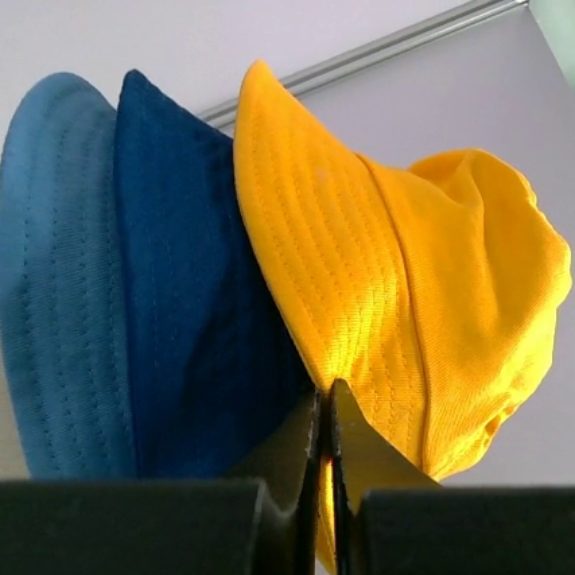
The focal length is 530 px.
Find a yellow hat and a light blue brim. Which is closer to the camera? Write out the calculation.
Yellow hat: at (420, 282), depth ≈ 15.9 cm
Light blue brim: at (58, 275), depth ≈ 13.3 cm
Depths: 13.3 < 15.9
Closer to the camera: light blue brim
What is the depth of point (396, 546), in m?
0.032
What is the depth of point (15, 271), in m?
0.129
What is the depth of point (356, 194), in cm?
15.8
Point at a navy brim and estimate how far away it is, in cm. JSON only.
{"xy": [216, 370], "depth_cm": 13.5}
